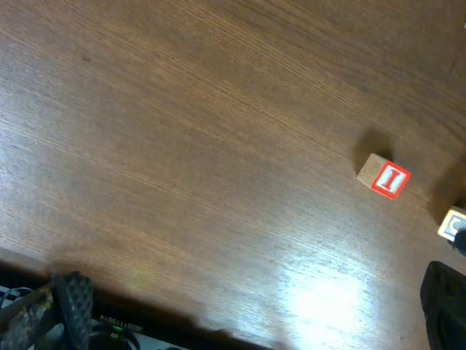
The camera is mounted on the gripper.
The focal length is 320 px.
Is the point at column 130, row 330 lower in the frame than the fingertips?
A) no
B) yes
B
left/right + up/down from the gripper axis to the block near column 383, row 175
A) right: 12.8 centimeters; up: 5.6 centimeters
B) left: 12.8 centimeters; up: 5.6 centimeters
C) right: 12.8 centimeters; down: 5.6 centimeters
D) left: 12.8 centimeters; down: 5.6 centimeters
C
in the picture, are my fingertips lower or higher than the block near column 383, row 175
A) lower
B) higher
A
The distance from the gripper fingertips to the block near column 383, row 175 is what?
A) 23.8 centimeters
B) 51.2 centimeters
A
